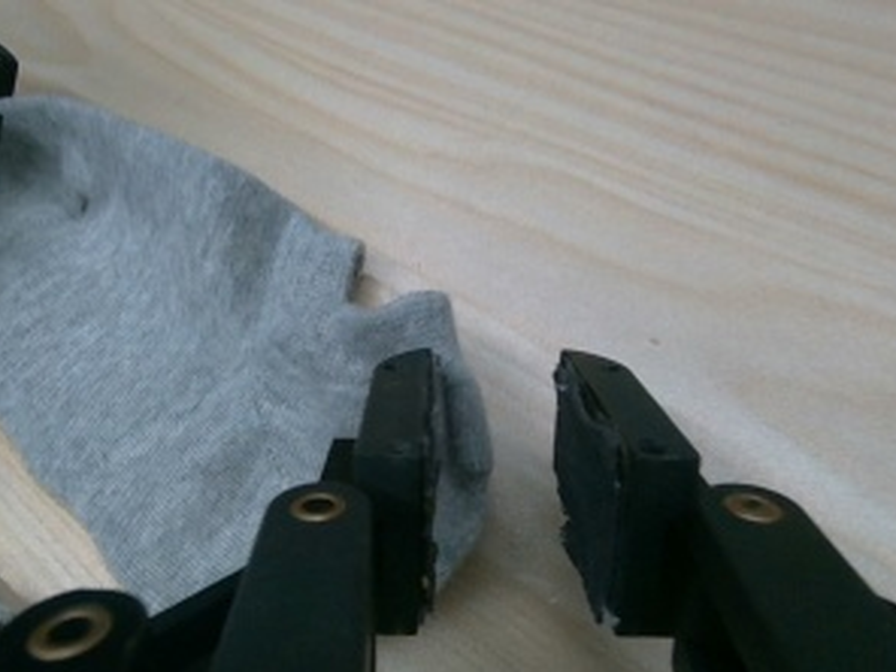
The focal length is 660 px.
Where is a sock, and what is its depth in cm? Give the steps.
Position in the image: (128, 292)
Edge pixels: (90, 535), (295, 209)
Apparent size = √((295 - 90)² + (535 - 209)²) = 385 px
Actual size ≈ 7.7 cm
Depth = focal length · actual size / apparent size = 660 · 7.7 / 385 = 13.2 cm
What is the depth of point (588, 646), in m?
0.11
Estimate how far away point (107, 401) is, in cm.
13.1
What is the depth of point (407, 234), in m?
0.15
